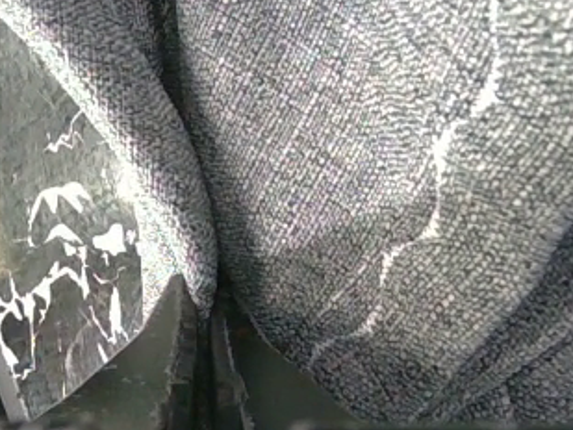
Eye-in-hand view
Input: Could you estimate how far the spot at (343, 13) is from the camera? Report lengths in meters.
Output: Approximately 0.111 meters.
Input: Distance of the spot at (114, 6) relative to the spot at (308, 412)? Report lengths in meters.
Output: Approximately 0.079 meters.
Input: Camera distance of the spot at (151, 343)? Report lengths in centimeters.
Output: Approximately 10.6 centimeters.
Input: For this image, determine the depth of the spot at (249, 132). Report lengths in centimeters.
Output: Approximately 12.3 centimeters.
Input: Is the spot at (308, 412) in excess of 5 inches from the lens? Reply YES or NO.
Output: NO.
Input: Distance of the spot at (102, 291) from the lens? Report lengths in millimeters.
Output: Approximately 191 millimeters.
